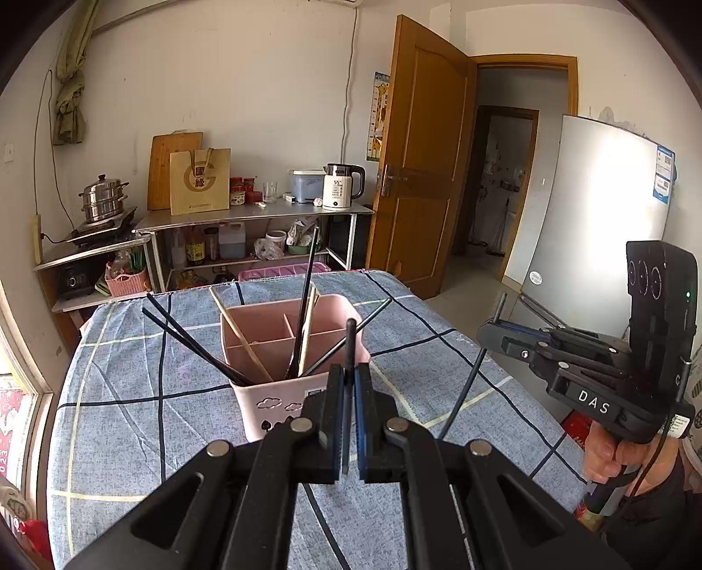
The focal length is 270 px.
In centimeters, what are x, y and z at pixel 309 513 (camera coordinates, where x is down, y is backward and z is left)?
(21.8, -21.4, 3.8)

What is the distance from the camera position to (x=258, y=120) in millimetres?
1243

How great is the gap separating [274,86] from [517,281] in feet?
9.416

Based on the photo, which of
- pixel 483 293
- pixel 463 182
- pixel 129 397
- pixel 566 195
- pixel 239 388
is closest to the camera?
pixel 239 388

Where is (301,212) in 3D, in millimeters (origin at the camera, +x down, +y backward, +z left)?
(-424, -1230, 218)

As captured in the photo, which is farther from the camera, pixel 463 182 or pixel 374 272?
pixel 463 182

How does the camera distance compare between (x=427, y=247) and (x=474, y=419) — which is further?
(x=427, y=247)

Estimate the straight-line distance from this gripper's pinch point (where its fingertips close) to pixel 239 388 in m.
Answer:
0.143

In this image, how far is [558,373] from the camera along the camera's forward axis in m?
0.107

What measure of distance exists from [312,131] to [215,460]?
5.729ft

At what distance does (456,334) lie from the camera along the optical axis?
1.666ft

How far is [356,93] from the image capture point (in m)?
1.378

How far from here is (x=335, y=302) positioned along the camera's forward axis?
0.328 meters

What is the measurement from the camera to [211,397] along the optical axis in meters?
0.321

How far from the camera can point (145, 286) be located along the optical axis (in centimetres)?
98.9

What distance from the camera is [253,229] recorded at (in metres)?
1.524

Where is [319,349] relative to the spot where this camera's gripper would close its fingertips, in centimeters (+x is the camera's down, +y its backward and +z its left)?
(1.8, -16.6, 3.0)

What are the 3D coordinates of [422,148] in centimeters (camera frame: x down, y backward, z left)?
(-89.0, -134.4, -43.7)

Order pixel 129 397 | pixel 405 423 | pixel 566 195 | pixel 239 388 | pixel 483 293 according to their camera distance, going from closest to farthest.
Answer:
pixel 405 423
pixel 239 388
pixel 129 397
pixel 566 195
pixel 483 293

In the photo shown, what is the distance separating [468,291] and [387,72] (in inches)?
78.69

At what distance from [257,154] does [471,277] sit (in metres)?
2.349

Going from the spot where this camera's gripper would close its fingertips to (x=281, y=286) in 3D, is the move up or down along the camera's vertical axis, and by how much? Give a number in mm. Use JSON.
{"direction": "up", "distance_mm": 69}

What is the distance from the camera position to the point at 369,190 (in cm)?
176.6

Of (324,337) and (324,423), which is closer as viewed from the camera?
(324,423)

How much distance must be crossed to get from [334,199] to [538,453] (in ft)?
4.173

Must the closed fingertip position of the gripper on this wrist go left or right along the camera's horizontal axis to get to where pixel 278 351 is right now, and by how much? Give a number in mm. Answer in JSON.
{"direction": "left", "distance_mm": 72}

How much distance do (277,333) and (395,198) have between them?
1318mm
